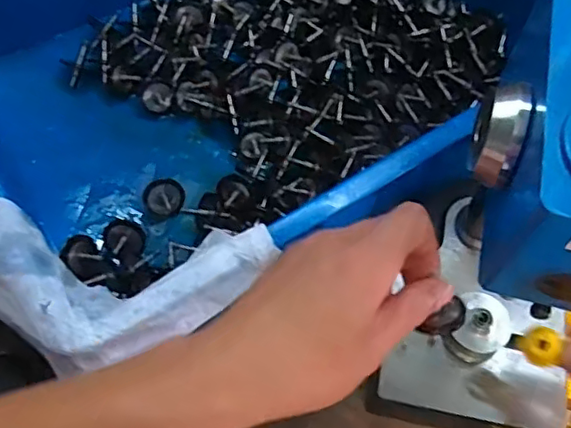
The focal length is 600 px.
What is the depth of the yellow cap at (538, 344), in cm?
35.5
